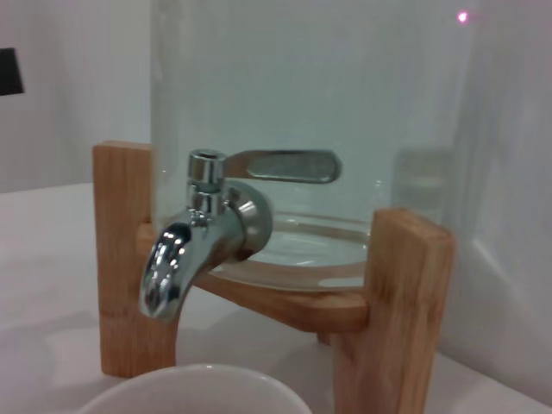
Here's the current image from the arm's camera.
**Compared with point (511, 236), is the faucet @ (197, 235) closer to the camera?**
Yes.

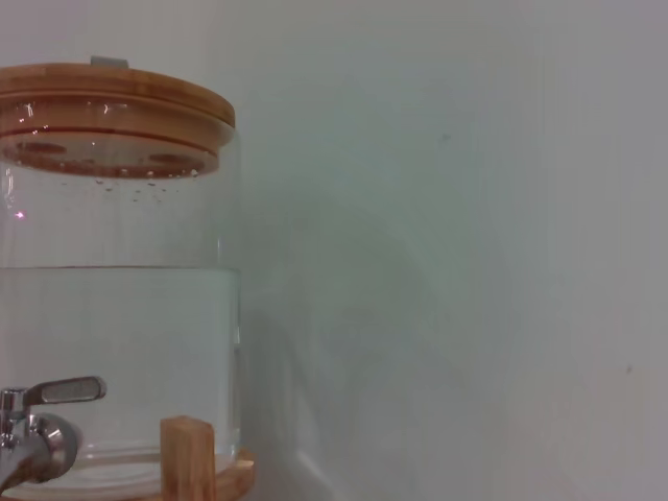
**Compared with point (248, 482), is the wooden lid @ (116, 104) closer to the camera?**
Yes.

